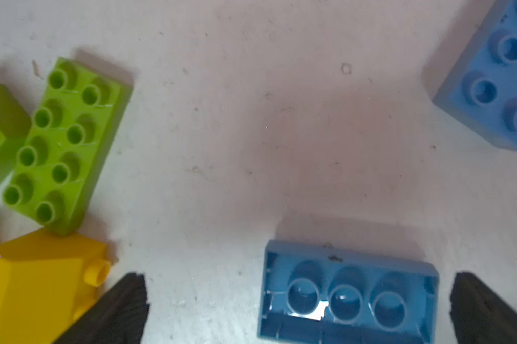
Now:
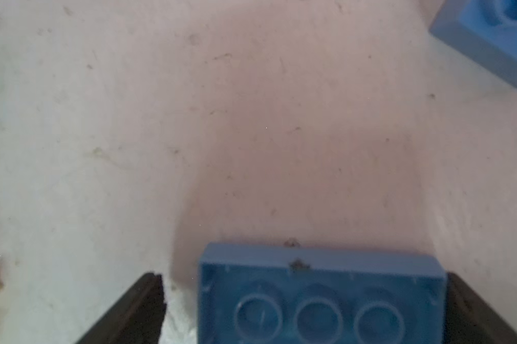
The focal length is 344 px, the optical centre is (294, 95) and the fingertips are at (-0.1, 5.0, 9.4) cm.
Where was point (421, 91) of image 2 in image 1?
[426, 143]
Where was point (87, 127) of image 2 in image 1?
[190, 150]
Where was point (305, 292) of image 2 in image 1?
[337, 280]
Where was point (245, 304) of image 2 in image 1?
[294, 285]
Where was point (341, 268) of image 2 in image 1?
[364, 264]
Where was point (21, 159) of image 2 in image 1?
[142, 169]
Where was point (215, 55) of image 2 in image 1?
[282, 107]
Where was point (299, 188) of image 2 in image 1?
[335, 206]
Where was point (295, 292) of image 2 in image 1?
[330, 279]
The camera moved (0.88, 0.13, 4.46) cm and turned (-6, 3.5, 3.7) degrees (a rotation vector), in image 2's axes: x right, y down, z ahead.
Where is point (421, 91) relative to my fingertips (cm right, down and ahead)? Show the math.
Same point in image 1: (426, 143)
Lens distortion: small
With the camera's turn undone = (426, 143) rotated by (6, -3.5, -3.7) degrees = (403, 98)
Parallax in x = 403 − 421 = -18 px
Pixels from centre = 403 − 294 = 109 px
Depth = (focal length × move right − pixels from centre × move ahead) ÷ parallax = (344 × 0.88 − 109 × 4.46) ÷ (-18) = (302.72 − 486.14) ÷ (-18) = -183.42 ÷ (-18) = 10.2 cm
Right of the camera = (x − centre x) × depth ÷ focal length = (421 − 294) × 10.2 ÷ 344 = 3.8 cm
Down from the camera = (y − centre y) × depth ÷ focal length = (91 − 95) × 10.2 ÷ 344 = -0.1 cm
From the fingertips = (right, down, depth) − fingertips = (3.8, -0.1, 10.2) − (-0.1, 5.0, 9.4) = (3.9, -5.1, 0.8) cm
Between the fingers? no
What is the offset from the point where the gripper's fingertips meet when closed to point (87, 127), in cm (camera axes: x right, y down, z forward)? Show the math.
Same point in image 1: (190, 150)
Lens distortion: small
With the camera's turn undone = (190, 150) rotated by (6, -3.5, -3.7) degrees = (171, 122)
Parallax in x = 171 − 87 = 84 px
Pixels from centre = 171 − 294 = -123 px
Depth = (focal length × move right − pixels from centre × move ahead) ÷ parallax = (344 × 0.88 − (-123) × 4.46) ÷ 84 = (302.72 − (-548.58)) ÷ 84 = 851.3 ÷ 84 = 10.1 cm
Right of the camera = (x − centre x) × depth ÷ focal length = (87 − 294) × 10.1 ÷ 344 = -6.1 cm
Down from the camera = (y − centre y) × depth ÷ focal length = (127 − 95) × 10.1 ÷ 344 = 0.9 cm
From the fingertips = (right, down, depth) − fingertips = (-6.1, 0.9, 10.1) − (-0.1, 5.0, 9.4) = (-6.0, -4.1, 0.7) cm
Between the fingers? no
